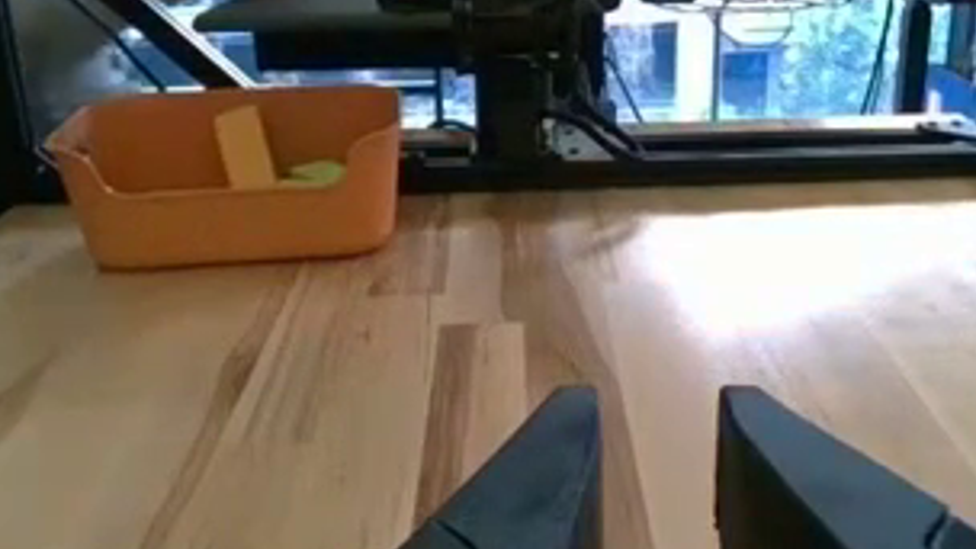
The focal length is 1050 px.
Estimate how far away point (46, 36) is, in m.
0.741
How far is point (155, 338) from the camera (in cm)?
53.5
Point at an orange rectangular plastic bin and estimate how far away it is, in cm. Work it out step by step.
Pixel: (162, 216)
Opposite edges: (65, 187), (395, 166)
Apparent size = sqrt((395 - 65)**2 + (187 - 166)**2) = 331 px
Actual size ~ 18.5 cm
Distance from the camera = focal length * actual size / apparent size = 1050 * 18.5 / 331 = 58.7 cm
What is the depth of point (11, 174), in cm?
72.0
